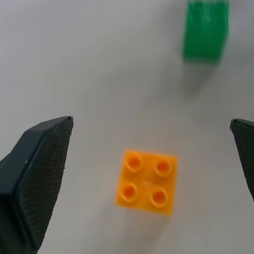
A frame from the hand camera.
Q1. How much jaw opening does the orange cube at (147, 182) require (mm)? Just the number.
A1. 33

